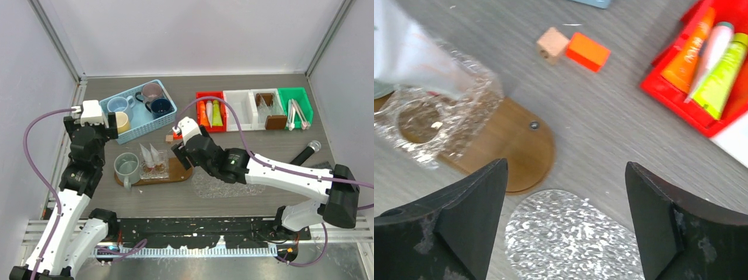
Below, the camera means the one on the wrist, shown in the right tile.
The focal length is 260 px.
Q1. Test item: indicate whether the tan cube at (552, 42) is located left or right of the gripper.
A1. left

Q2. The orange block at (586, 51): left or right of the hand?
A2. right

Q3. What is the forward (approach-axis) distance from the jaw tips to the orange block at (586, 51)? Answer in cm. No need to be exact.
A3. 22 centimeters

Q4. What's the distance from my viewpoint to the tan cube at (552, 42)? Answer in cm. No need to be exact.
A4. 32 centimeters

